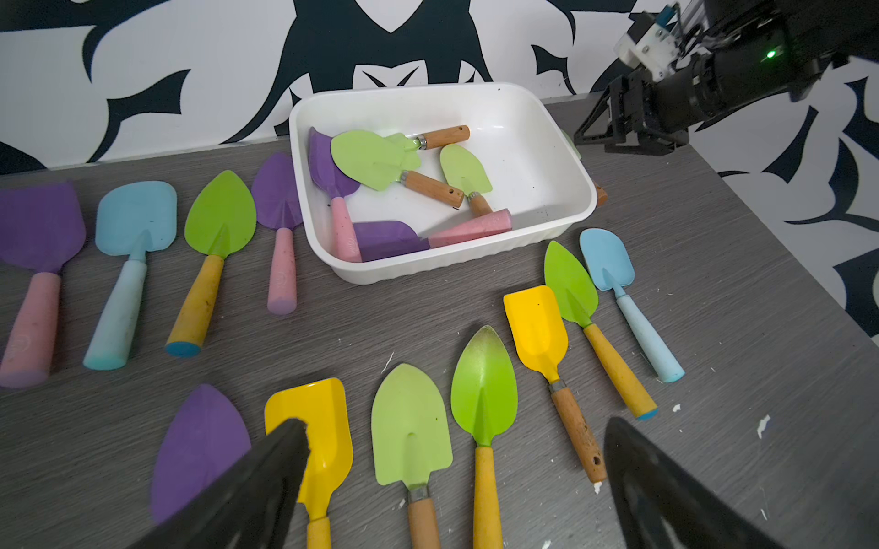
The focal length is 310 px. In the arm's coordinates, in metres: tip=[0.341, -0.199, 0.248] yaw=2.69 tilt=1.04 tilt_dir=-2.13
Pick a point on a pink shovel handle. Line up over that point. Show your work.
Pink shovel handle: pixel (281, 276)
Going straight down, the gripper lands at: (408, 459)
Offset right in the picture: about -0.143 m
Offset up in the picture: about 0.152 m
Picture right, in the arm's axes = (cos(yaw), sin(yaw)) = (cos(2.69), sin(2.69)) = (-0.900, 0.436)
Picture up, in the arm's axes = (-sin(yaw), cos(yaw)) = (-0.436, -0.900)
Move = offset right * picture right + offset up * picture up = -0.143 * (-0.900, 0.436) + 0.152 * (-0.436, -0.900) = (0.062, -0.199) m
Target = tip + move = (0.341, -0.199) + (0.062, -0.199) = (0.403, -0.398) m
Distance to move = sqrt(0.062^2 + (-0.199)^2) = 0.208 m
Lined up before the move (within 0.02 m)? 0.208 >= 0.02, so no
